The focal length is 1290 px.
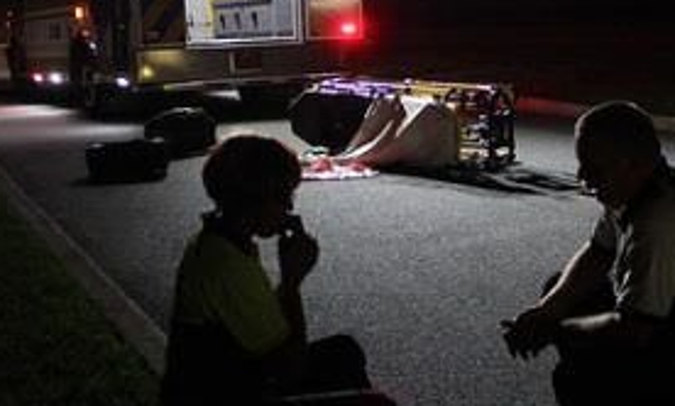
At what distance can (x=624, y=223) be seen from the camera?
4.03 metres

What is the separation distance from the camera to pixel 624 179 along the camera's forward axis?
4002 mm

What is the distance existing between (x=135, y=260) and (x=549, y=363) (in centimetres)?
342

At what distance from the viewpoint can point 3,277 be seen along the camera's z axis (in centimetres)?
743

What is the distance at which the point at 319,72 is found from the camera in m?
17.5

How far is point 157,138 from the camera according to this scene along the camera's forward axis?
44.4ft

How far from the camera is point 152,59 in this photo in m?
16.3

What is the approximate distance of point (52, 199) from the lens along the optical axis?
11.1m

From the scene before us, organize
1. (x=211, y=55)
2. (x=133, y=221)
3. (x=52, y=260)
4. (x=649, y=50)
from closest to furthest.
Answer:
(x=52, y=260) < (x=133, y=221) < (x=211, y=55) < (x=649, y=50)

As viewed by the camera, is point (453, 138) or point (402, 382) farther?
point (453, 138)

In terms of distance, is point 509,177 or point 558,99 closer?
point 509,177

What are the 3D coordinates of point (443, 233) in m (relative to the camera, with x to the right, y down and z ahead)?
(0.74, 0.21, 8.93)

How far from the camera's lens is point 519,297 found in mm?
7074

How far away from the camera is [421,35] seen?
41.9 metres

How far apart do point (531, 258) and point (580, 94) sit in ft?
36.8

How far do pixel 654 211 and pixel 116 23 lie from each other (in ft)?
43.7

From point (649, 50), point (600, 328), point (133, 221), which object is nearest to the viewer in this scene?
point (600, 328)

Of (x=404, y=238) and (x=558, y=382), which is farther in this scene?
(x=404, y=238)

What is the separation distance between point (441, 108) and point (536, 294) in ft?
16.0

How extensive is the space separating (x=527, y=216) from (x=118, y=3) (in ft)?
27.6

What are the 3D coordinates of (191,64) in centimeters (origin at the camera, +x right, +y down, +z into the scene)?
(-187, -178, 1667)

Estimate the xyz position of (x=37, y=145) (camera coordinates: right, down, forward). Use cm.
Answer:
(-348, -67, 1512)

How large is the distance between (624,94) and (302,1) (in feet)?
16.0
